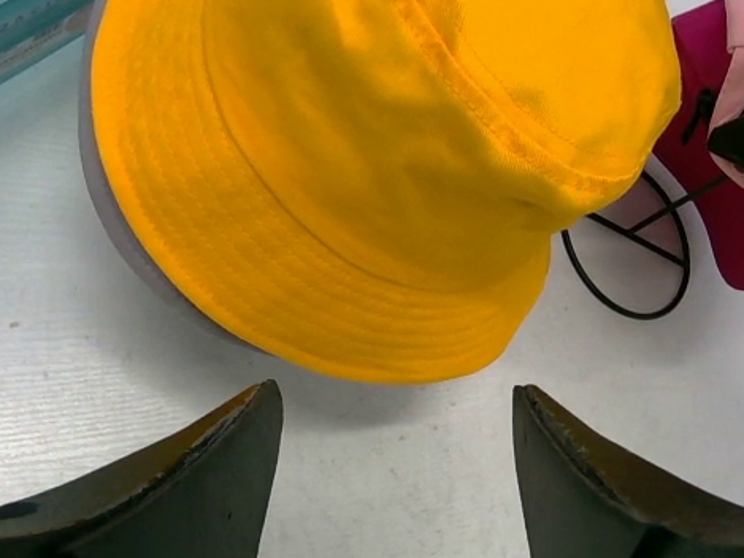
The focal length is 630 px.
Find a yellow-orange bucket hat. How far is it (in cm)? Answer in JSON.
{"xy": [354, 129], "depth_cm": 18.3}
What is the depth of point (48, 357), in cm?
29.9
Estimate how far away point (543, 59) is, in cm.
17.3
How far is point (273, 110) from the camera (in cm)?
19.3
